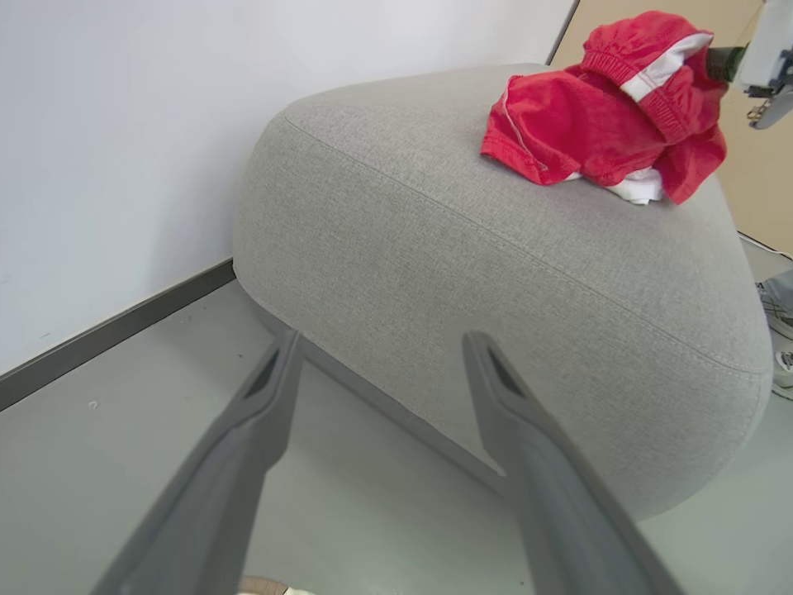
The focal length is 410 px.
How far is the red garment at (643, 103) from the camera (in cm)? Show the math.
Real size ≈ 17.9 cm
Edges: (507, 85), (717, 114)
Apparent size = √((717 - 507)² + (114 - 85)²) = 212 px
Depth = focal length × real size / apparent size = 410 × 17.9 / 212 = 34.6 cm
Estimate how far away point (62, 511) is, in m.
0.372
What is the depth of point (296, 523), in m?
0.425
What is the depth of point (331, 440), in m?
0.507
